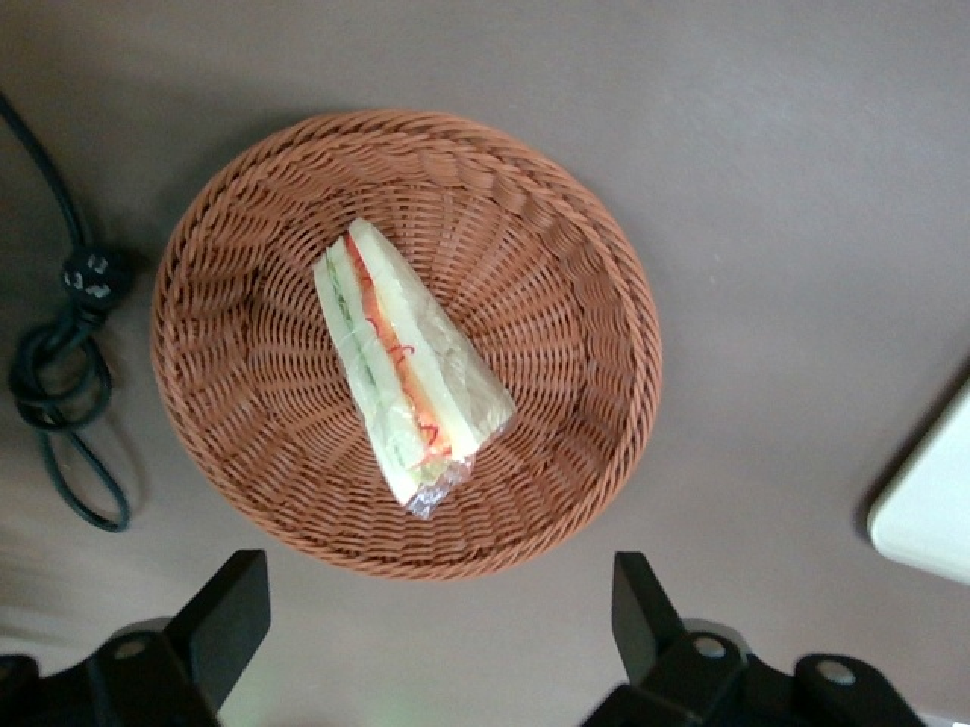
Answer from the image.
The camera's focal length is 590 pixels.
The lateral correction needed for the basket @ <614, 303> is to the right.
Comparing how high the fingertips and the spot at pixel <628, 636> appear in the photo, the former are higher.
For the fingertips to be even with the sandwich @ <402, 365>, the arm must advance 0.135 m.
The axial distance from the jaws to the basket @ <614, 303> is 0.172 m.
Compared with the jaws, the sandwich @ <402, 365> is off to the left.
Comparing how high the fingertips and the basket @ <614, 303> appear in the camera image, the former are lower.
